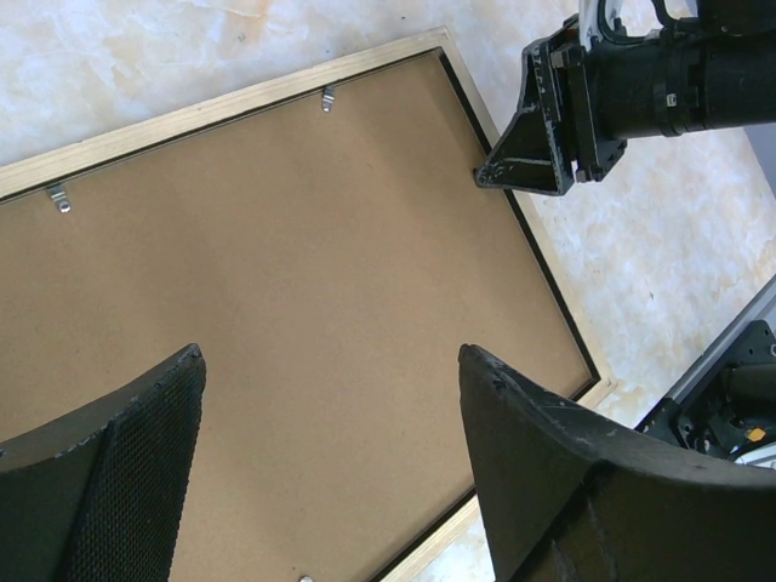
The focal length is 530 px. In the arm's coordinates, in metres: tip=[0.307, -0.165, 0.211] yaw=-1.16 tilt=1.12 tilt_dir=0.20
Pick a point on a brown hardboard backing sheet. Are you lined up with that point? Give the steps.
Brown hardboard backing sheet: at (296, 241)
Spot straight below the gripper: (209, 382)
Error right in the picture ≈ 0.054 m
Error up in the picture ≈ 0.096 m
Picture right, in the arm's axes = (cos(yaw), sin(yaw)) = (cos(-1.16), sin(-1.16)) = (0.399, -0.917)
Picture up, in the arm's axes = (-sin(yaw), cos(yaw)) = (0.917, 0.399)
Move = error right × picture right + error up × picture up = 0.054 × (0.399, -0.917) + 0.096 × (0.917, 0.399) = (0.110, -0.011) m
Target = tip + move = (0.307, -0.165) + (0.110, -0.011) = (0.417, -0.176) m
Distance to move = √(0.110² + (-0.011)²) = 0.111 m
Lined up (within 0.02 m)? 0.111 ≥ 0.02, so no
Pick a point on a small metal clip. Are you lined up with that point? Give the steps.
Small metal clip: at (57, 194)
Spot straight below the gripper: (209, 382)
Error right in the picture ≈ -0.095 m
Error up in the picture ≈ 0.106 m
Picture right, in the arm's axes = (cos(yaw), sin(yaw)) = (cos(-1.16), sin(-1.16)) = (0.399, -0.917)
Picture up, in the arm's axes = (-sin(yaw), cos(yaw)) = (0.917, 0.399)
Move = error right × picture right + error up × picture up = -0.095 × (0.399, -0.917) + 0.106 × (0.917, 0.399) = (0.059, 0.129) m
Target = tip + move = (0.307, -0.165) + (0.059, 0.129) = (0.366, -0.036) m
Distance to move = √(0.059² + 0.129²) = 0.142 m
Lined up (within 0.02 m)? 0.142 ≥ 0.02, so no
